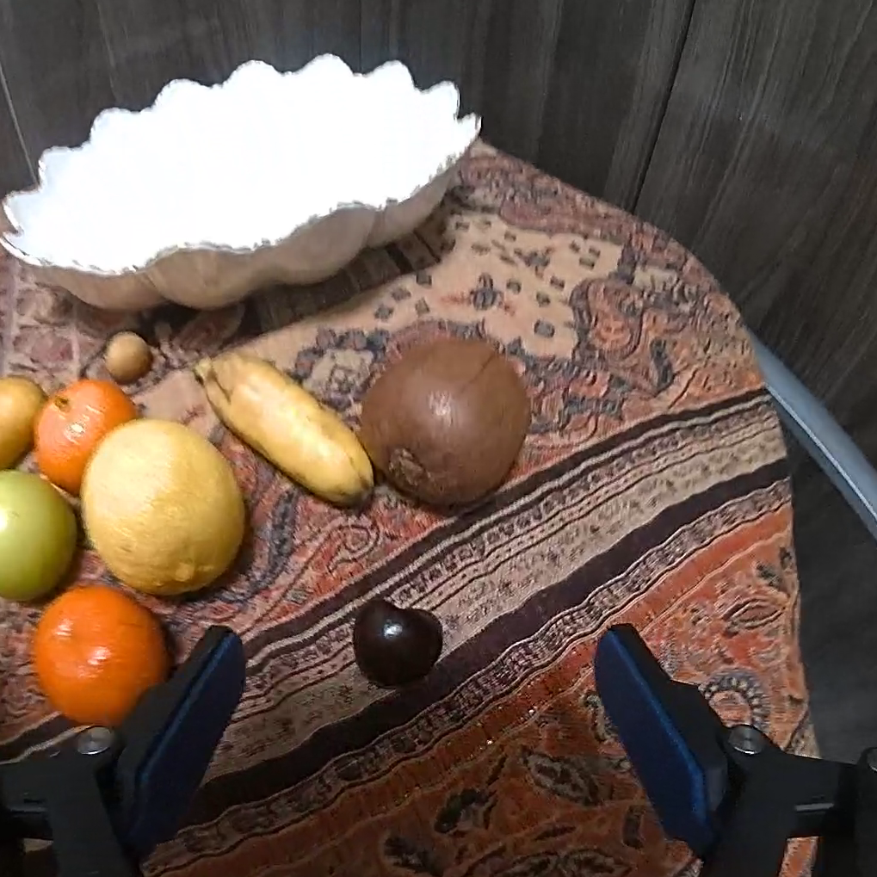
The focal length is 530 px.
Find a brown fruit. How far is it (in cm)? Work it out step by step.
Location: (447, 416)
Edge pixels: (387, 477), (511, 364)
Apparent span = sqrt((511 - 387)^2 + (477 - 364)^2) = 168 px
Actual span ≈ 5.7 cm
Distance = focal length * actual span / apparent span = 530 * 5.7 / 168 = 18.0 cm
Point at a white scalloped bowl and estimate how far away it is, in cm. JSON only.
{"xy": [203, 198], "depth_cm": 30.4}
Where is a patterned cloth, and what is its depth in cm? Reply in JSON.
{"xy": [456, 839], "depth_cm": 13.4}
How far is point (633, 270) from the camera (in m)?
0.28
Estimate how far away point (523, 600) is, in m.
0.18
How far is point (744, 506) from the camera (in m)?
0.20
